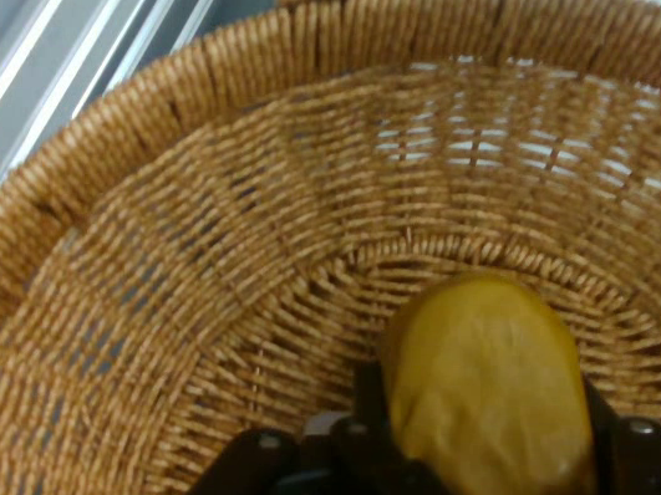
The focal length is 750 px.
I want to know how far the basket at pixel x=191, y=279 is from the camera. Roughly is fine.
226 millimetres
Relative to the camera, is point x=14, y=80 farther off than point x=349, y=330? Answer yes or no.
yes
From the camera, how far is point x=629, y=394? Roughly is fine.
220 millimetres
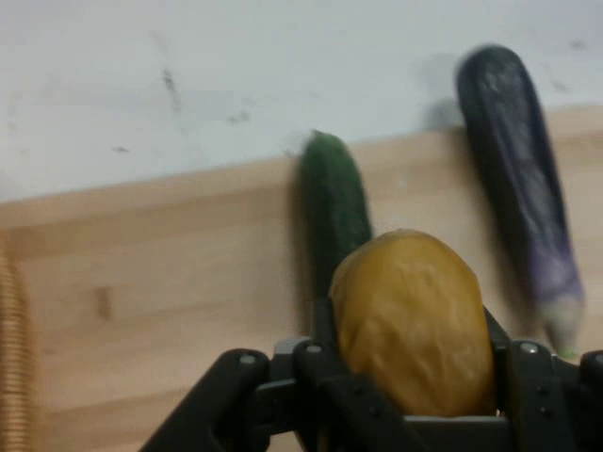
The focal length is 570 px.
I want to know how far point x=363, y=405 is from the camera. Roughly is fine.
105 millimetres
Relative to the camera, is point x=70, y=278 farther off than the potato at pixel x=414, y=321? Answer yes or no.
yes
From the camera, how far is point x=15, y=259? Roughly is fine.
354 millimetres
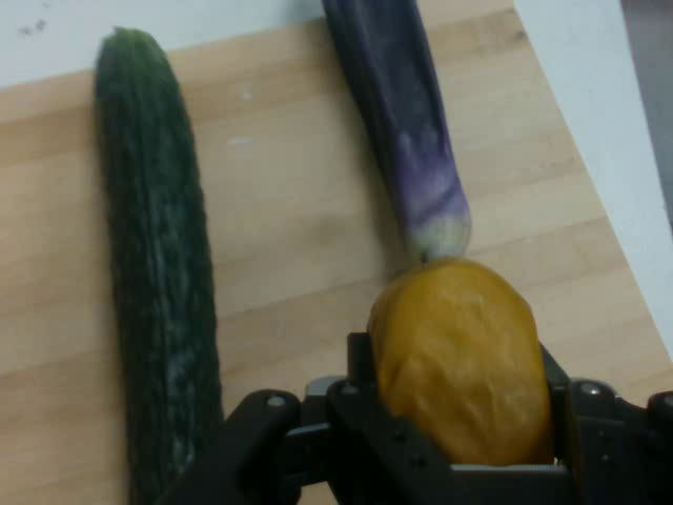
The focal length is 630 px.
I want to know how far the board at pixel x=296, y=263 is from the camera. Roughly is fine.
276 millimetres
Relative to the camera, is the orange fruit at pixel x=461, y=357 farther off than point x=310, y=185? Answer yes or no.
no
From the camera, how far is point x=451, y=110? Roughly is fine.
299 millimetres
